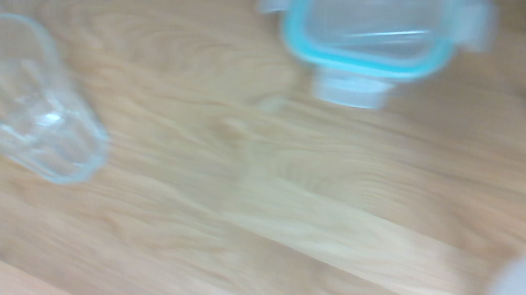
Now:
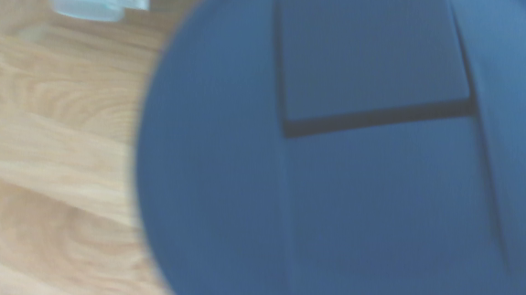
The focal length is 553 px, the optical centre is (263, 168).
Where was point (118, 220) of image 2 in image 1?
[359, 276]
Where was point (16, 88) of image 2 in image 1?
[259, 152]
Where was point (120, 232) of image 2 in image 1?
[361, 286]
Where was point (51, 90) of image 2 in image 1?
[290, 157]
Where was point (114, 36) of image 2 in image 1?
[342, 114]
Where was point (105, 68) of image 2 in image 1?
[336, 141]
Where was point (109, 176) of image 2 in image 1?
[347, 236]
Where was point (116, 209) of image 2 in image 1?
[356, 266]
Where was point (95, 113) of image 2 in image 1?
[330, 180]
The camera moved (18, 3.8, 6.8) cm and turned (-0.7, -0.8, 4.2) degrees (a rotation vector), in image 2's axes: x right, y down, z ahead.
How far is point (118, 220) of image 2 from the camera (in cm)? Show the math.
Match in image 1: (359, 276)
Lens distortion: small
Without the rotation = (359, 276) rotated by (0.7, 0.8, -4.2) degrees = (374, 262)
Parallax in x = 374 − 118 = 256 px
Pixels from centre = 374 − 263 = 111 px
Depth = (focal length × move right − pixels from centre × move ahead) / parallax = (553 × 18 − 111 × 6.8) / 256 = (9954 − 754.8) / 256 = 9199.2 / 256 = 35.9 cm
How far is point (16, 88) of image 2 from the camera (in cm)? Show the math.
Match in image 1: (259, 152)
Lens distortion: small
Without the rotation = (259, 152) rotated by (0.7, 0.8, -4.2) degrees = (265, 145)
Parallax in x = 265 − 16 = 249 px
Pixels from centre = 265 − 263 = 2 px
Depth = (focal length × move right − pixels from centre × move ahead) / parallax = (553 × 18 − 2 × 6.8) / 249 = (9954 − 13.6) / 249 = 9940.4 / 249 = 39.9 cm
